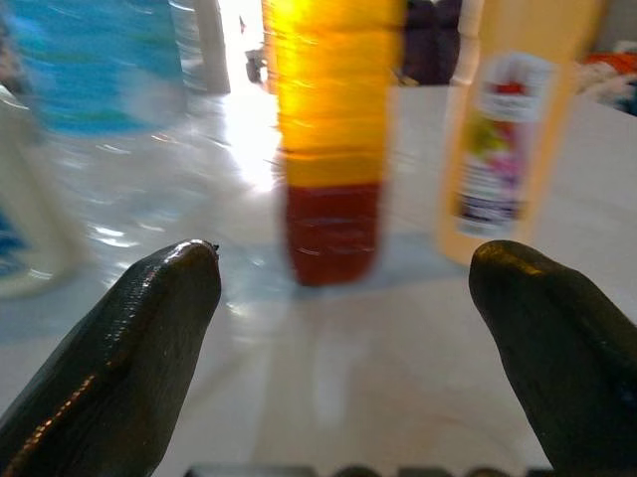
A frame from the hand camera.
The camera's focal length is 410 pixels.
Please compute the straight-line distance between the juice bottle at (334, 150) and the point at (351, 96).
2.4 cm
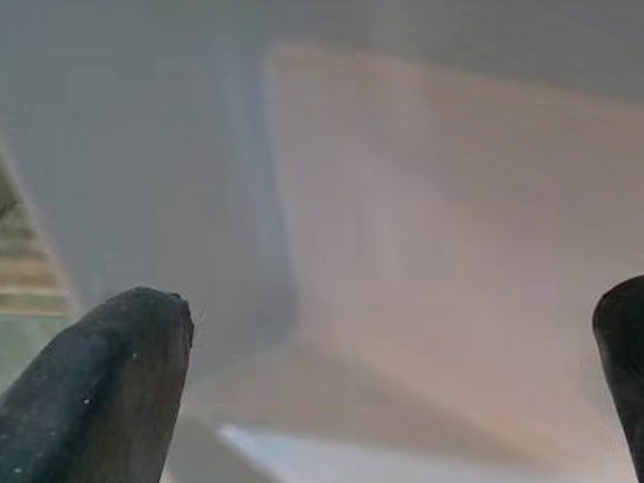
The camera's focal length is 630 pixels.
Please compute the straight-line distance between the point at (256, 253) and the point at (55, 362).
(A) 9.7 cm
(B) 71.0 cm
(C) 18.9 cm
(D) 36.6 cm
C
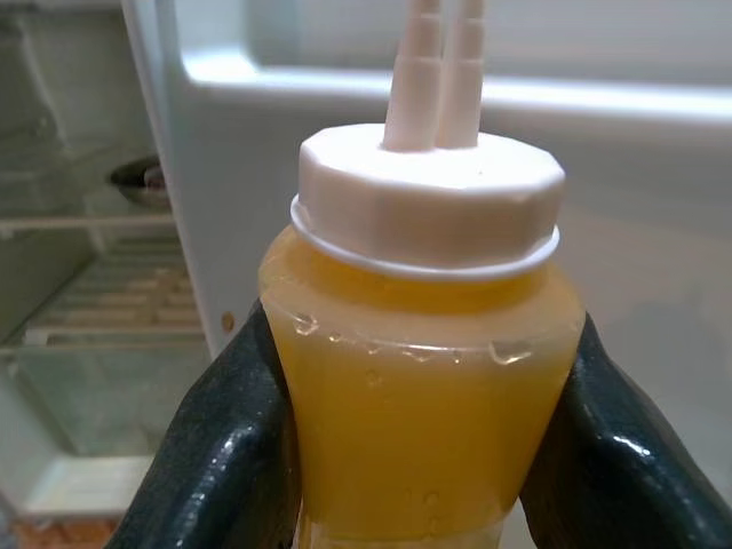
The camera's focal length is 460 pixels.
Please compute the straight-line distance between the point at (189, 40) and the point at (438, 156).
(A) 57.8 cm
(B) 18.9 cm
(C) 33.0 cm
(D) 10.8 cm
B
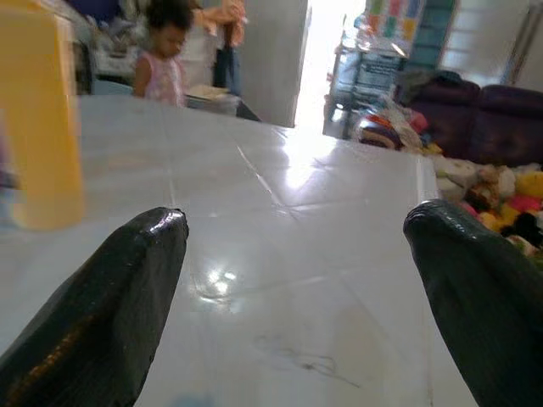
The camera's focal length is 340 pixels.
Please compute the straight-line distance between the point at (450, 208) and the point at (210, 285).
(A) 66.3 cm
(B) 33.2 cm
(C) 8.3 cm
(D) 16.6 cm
D
